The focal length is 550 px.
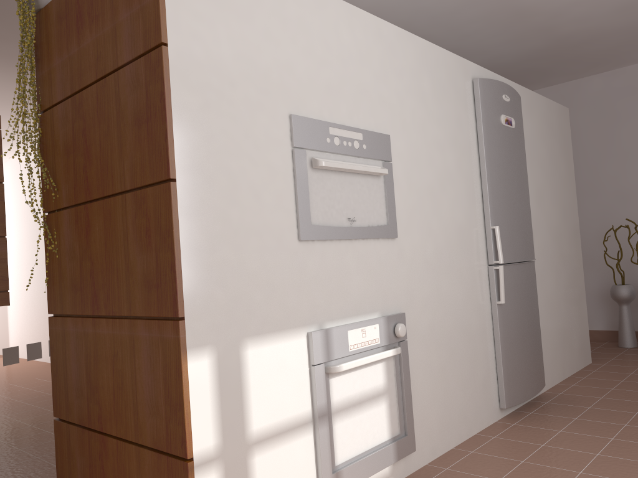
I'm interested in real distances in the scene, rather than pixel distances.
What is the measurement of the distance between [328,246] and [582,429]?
1.73 metres

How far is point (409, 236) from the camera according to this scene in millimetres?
2500

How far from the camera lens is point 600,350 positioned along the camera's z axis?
15.6 feet

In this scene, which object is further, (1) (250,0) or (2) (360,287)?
(2) (360,287)

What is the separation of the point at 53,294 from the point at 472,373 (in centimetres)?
201

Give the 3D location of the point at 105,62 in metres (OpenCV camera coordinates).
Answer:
(-0.71, -0.58, 1.83)

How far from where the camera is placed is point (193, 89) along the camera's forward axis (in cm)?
168

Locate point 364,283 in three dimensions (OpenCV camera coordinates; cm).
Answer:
(18, 18, 223)

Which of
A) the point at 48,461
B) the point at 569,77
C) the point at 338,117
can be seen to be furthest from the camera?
the point at 569,77

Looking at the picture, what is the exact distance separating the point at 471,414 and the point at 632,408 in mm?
990

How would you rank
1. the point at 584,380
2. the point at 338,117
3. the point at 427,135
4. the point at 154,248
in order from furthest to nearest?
1. the point at 584,380
2. the point at 427,135
3. the point at 338,117
4. the point at 154,248

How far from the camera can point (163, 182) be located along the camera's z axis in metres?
1.65

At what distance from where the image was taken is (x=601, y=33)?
4.18 m

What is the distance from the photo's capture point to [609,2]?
364 cm

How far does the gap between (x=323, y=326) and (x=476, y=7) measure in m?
2.58

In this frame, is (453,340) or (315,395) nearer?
(315,395)

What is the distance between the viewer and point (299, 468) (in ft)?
6.16

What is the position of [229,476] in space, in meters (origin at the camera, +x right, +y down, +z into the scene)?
(-0.27, 0.71, 1.66)

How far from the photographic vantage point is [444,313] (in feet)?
8.79

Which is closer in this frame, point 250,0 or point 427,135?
point 250,0

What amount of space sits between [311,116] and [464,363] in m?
1.51

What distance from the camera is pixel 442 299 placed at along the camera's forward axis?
8.78ft

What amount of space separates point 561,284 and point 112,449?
10.5ft
